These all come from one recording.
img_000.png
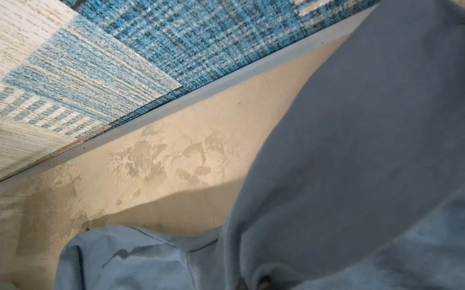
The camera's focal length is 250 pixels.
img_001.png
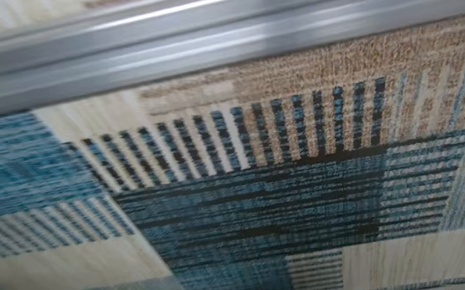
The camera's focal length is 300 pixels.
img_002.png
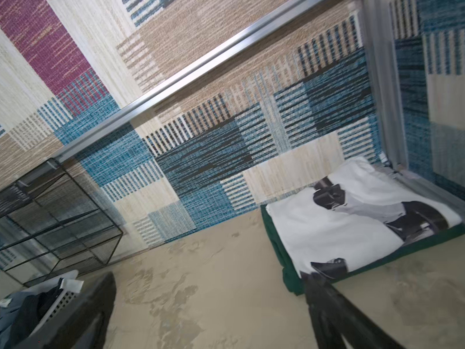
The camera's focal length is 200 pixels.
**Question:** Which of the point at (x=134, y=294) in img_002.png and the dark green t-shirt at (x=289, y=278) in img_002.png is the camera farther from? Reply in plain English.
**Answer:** Ranking the point at (x=134, y=294) in img_002.png and the dark green t-shirt at (x=289, y=278) in img_002.png by depth, the farther comes out as the point at (x=134, y=294) in img_002.png.

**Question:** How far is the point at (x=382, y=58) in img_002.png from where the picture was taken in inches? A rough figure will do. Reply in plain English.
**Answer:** The distance from the camera to the point at (x=382, y=58) in img_002.png is 17 inches.

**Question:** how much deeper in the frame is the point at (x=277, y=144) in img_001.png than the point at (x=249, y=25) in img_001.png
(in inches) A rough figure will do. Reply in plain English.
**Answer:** The distance from the camera to the point at (x=277, y=144) in img_001.png minus the distance to the point at (x=249, y=25) in img_001.png comes out to 3 inches.

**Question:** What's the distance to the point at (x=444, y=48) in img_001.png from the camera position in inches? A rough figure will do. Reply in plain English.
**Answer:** The distance between the lens and the point at (x=444, y=48) in img_001.png is 7 inches.

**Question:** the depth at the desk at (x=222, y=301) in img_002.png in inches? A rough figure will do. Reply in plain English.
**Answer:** The image puts the desk at (x=222, y=301) in img_002.png at a depth of 15 inches.

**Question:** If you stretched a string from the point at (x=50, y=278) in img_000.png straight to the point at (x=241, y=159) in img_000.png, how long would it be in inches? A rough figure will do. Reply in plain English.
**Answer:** The actual distance between the point at (x=50, y=278) in img_000.png and the point at (x=241, y=159) in img_000.png is close to 12 inches.

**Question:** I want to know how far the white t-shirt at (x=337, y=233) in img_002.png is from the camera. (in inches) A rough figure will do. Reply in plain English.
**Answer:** The depth of the white t-shirt at (x=337, y=233) in img_002.png is 14 inches.

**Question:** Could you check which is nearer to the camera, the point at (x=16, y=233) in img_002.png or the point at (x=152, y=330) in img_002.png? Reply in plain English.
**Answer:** Of the point at (x=16, y=233) in img_002.png and the point at (x=152, y=330) in img_002.png, the lower depth value goes to the point at (x=152, y=330) in img_002.png.

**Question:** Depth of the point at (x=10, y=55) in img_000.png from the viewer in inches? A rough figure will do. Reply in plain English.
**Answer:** The distance between the lens and the point at (x=10, y=55) in img_000.png is 9 inches.

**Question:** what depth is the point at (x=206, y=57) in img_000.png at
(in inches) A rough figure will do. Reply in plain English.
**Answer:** Looking through the camera, the point at (x=206, y=57) in img_000.png is about 10 inches away.

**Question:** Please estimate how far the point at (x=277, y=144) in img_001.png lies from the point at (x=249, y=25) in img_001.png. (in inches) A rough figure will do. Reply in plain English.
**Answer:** The direct distance between the point at (x=277, y=144) in img_001.png and the point at (x=249, y=25) in img_001.png works out to 4 inches.

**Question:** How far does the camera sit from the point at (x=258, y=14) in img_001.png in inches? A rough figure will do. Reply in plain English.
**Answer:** The camera sees the point at (x=258, y=14) in img_001.png at a depth of 7 inches.

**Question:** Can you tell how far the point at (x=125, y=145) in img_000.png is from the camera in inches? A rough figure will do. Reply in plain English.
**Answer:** The distance between the lens and the point at (x=125, y=145) in img_000.png is 12 inches.

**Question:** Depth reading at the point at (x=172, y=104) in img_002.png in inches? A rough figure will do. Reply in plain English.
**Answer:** The point at (x=172, y=104) in img_002.png appears at a camera distance of 19 inches.

